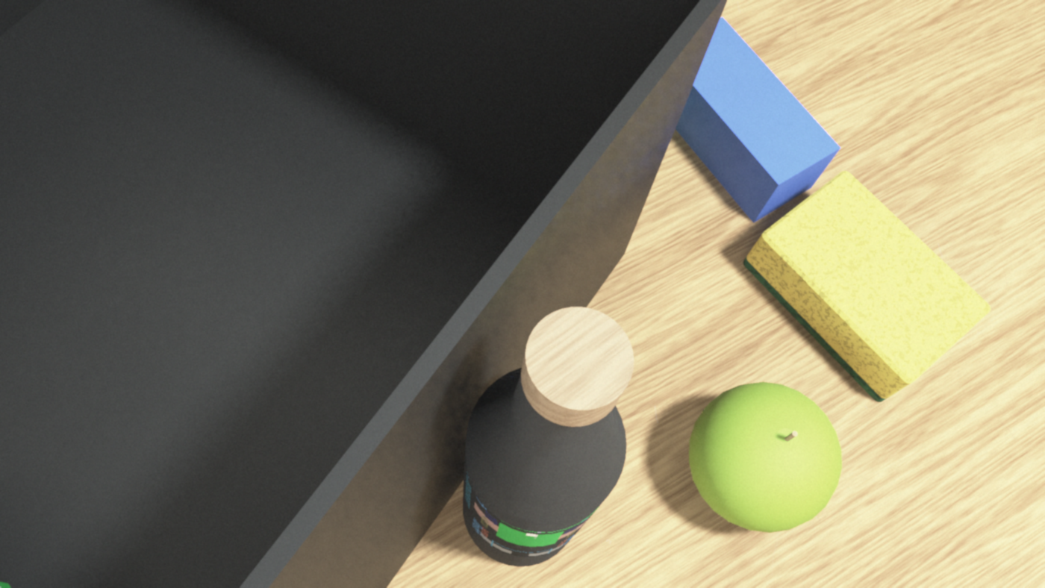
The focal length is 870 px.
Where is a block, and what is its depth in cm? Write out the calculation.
Location: (752, 128)
Edge pixels: (702, 160), (784, 85)
Size in pixels = √((784 − 702)² + (160 − 85)²) = 111 px
Physical size ≈ 6.4 cm
Depth = focal length × physical size ÷ size in pixels = 870 × 6.4 ÷ 111 = 50.2 cm
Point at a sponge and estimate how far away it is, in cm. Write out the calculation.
Location: (864, 286)
Edge pixels: (792, 209), (937, 358)
Size in pixels = √((937 − 792)² + (358 − 209)²) = 208 px
Physical size ≈ 10.9 cm
Depth = focal length × physical size ÷ size in pixels = 870 × 10.9 ÷ 208 = 45.6 cm
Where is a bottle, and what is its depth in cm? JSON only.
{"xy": [548, 439], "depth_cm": 26.5}
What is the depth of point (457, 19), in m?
0.42
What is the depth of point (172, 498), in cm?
43.6
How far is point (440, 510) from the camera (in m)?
0.44
